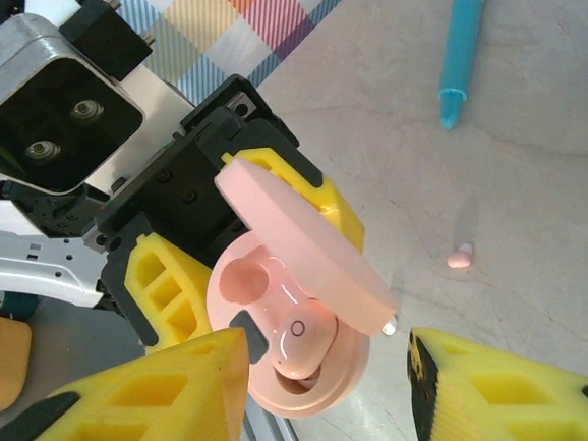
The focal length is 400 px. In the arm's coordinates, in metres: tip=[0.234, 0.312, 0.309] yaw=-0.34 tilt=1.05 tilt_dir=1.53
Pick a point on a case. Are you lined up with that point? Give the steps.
Case: at (305, 258)
Going straight down, the gripper lands at: (348, 355)
Offset right in the image ≈ 0.005 m (as if seen from straight overhead; perspective puts the point's pixel left of the landing spot)
Offset up in the image ≈ 0.016 m
Image right, in the arm's axes = (cos(yaw), sin(yaw)) = (cos(-0.34), sin(-0.34)) = (0.943, -0.333)
Image up, in the arm's axes = (-sin(yaw), cos(yaw)) = (0.333, 0.943)
Move = offset right · image right + offset up · image up = 0.005 · (0.943, -0.333) + 0.016 · (0.333, 0.943) = (0.010, 0.013) m
New position = tip + move = (0.234, 0.312) + (0.010, 0.013) = (0.244, 0.325) m
Length of the move = √(0.010² + 0.013²) = 0.016 m
Lined up (within 0.02 m)? 0.016 < 0.02, so yes
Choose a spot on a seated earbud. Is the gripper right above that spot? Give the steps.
Seated earbud: at (299, 339)
Going straight down, the gripper lands at: (348, 355)
Offset right in the image ≈ -0.012 m
Offset up in the image ≈ 0.005 m
Image right, in the arm's axes = (cos(yaw), sin(yaw)) = (cos(-0.34), sin(-0.34)) = (0.943, -0.333)
Image up, in the arm's axes = (-sin(yaw), cos(yaw)) = (0.333, 0.943)
Move = offset right · image right + offset up · image up = -0.012 · (0.943, -0.333) + 0.005 · (0.333, 0.943) = (-0.010, 0.009) m
New position = tip + move = (0.234, 0.312) + (-0.010, 0.009) = (0.224, 0.321) m
Length of the move = √((-0.010)² + 0.009²) = 0.013 m
Lined up (within 0.02 m)? 0.013 < 0.02, so yes
